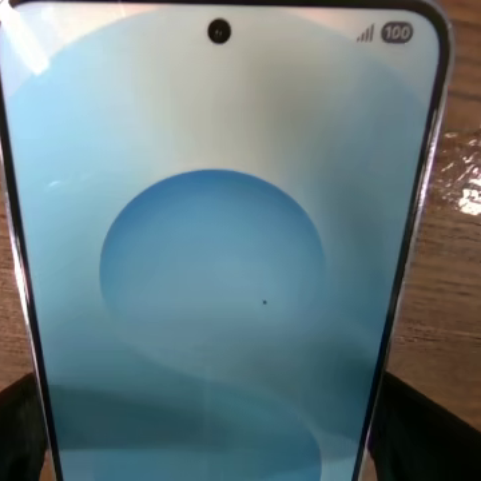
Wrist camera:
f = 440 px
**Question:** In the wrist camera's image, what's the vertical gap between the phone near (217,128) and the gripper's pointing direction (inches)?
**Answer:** up by 2.3 inches

